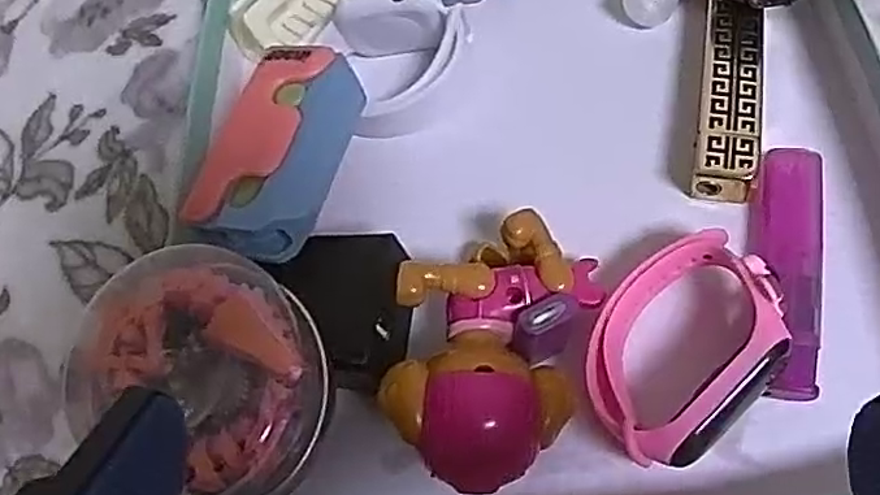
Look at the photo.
What would you say the width of the pink smartwatch at [738, 383] is, in cm? Just the number. 6.2
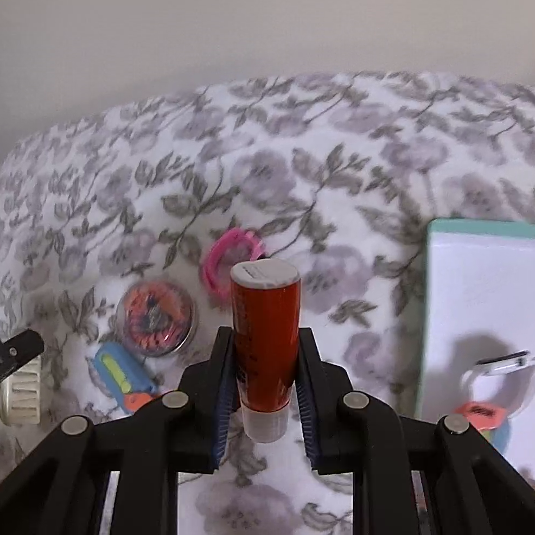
What would you say the width of the orange tube at [265, 288] is, in cm? Just the number. 1.9
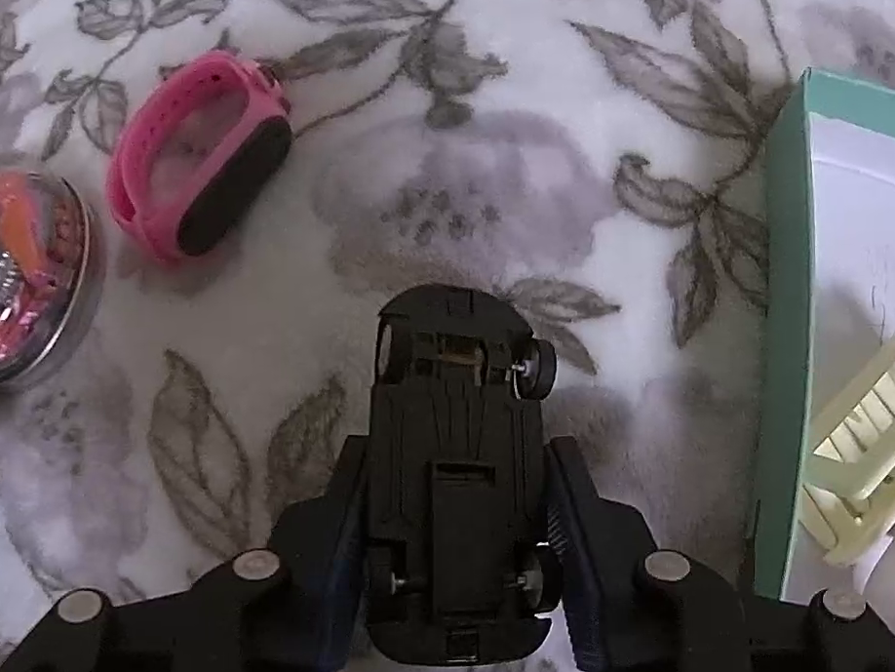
What would you say the width of the black toy car at [461, 565] is, in cm? Just the number. 3.2
